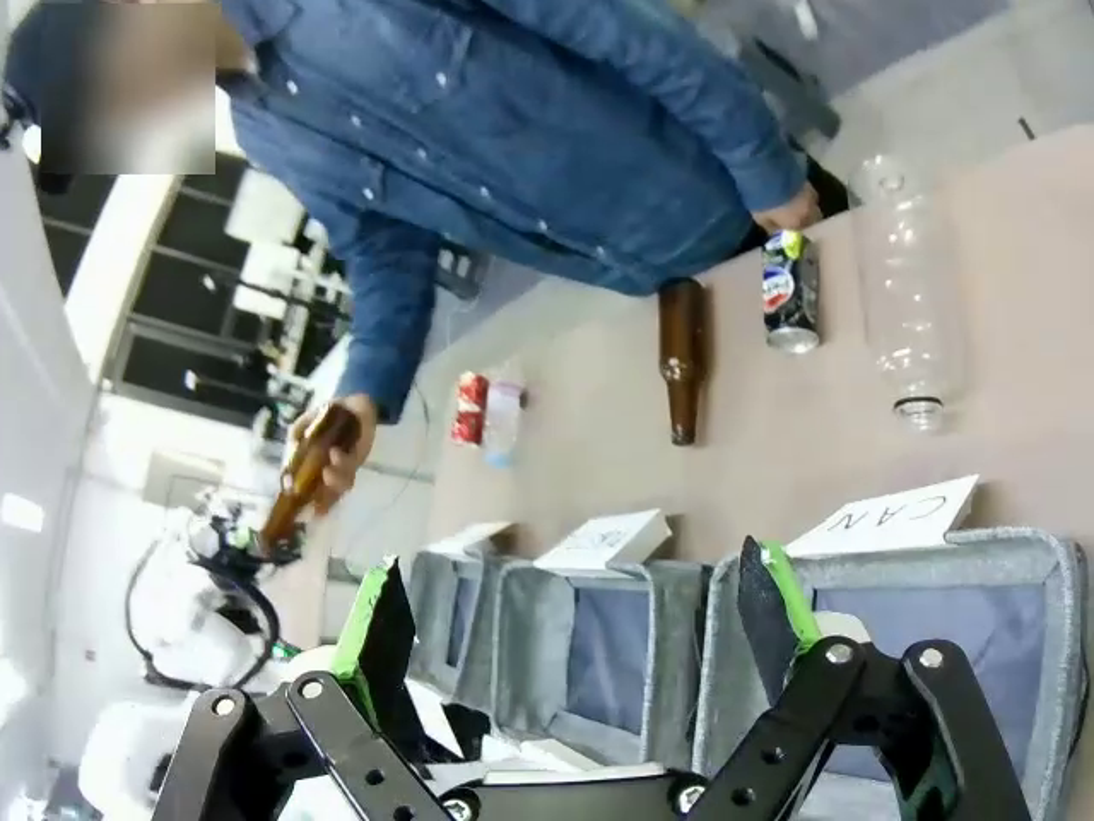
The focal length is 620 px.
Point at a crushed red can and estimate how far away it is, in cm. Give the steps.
Location: (472, 385)
Edges: (466, 444), (474, 373)
Span in pixels = sqrt((474 - 466)^2 + (444 - 373)^2) = 71 px
True span: about 12.9 cm
Distance from the camera = focal length * true span / span in pixels = 620 * 12.9 / 71 = 112.6 cm
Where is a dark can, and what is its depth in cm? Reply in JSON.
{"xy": [792, 269], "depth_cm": 55.7}
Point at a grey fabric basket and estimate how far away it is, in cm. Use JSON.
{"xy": [1000, 560], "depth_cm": 35.0}
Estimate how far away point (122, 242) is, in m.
5.05
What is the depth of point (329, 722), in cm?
8.9
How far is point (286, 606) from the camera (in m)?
2.19
